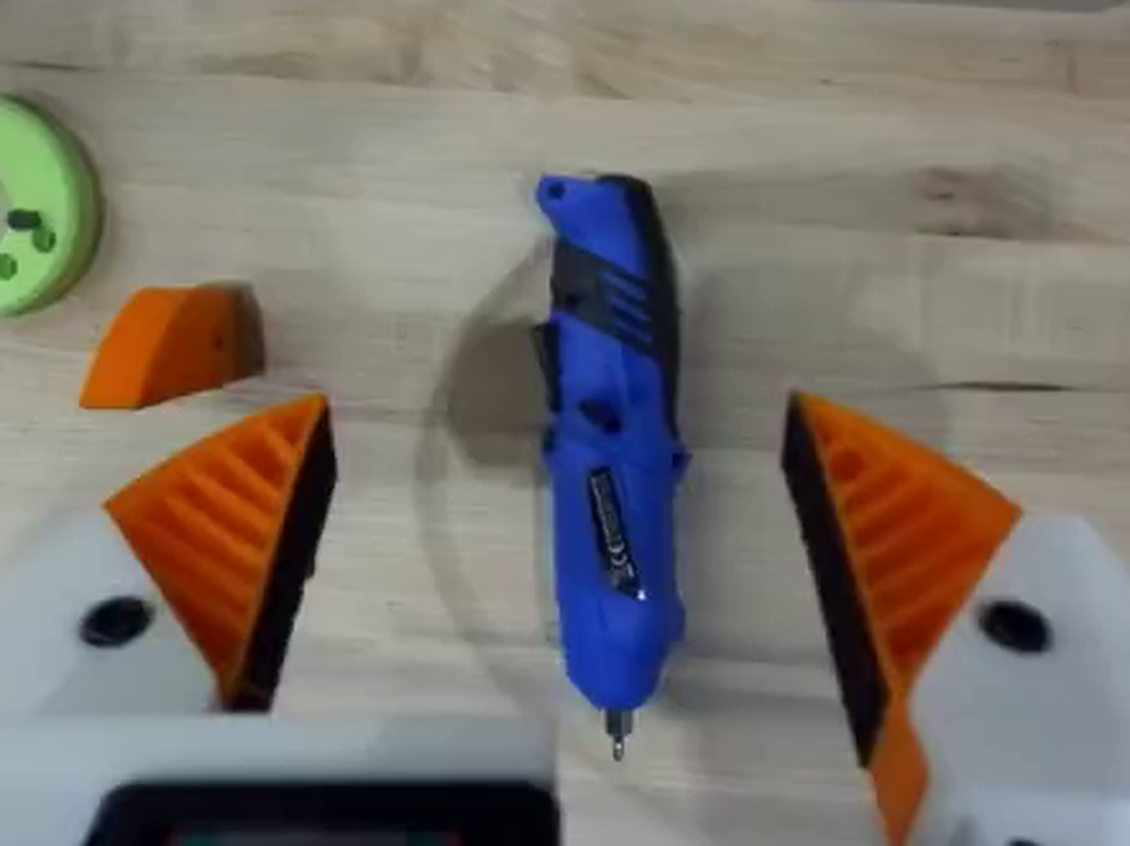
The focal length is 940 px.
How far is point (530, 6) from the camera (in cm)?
36.8
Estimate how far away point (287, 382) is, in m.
0.386
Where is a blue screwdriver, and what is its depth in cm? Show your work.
Pixel: (612, 333)
Edge pixels: (599, 177), (628, 733)
Size in the image = √((628 − 599)² + (733 − 177)²) = 557 px
Physical size ≈ 21.3 cm
Distance = focal length × physical size / size in the image = 940 × 21.3 / 557 = 35.9 cm
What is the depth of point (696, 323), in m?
0.375
